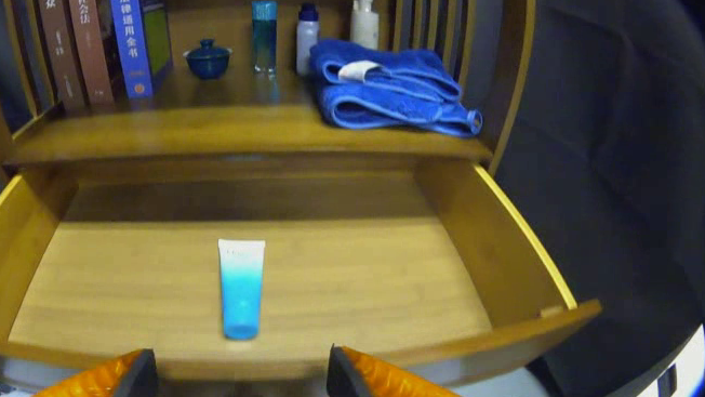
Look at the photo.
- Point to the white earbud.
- I'd need a view that shows the white earbud, and this one doesn't.
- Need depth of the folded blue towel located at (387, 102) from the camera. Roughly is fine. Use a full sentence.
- The folded blue towel located at (387, 102) is at a depth of 15 in.
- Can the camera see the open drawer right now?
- yep
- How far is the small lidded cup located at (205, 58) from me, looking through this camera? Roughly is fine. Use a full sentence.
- From where the picture was taken, the small lidded cup located at (205, 58) is about 18 in away.
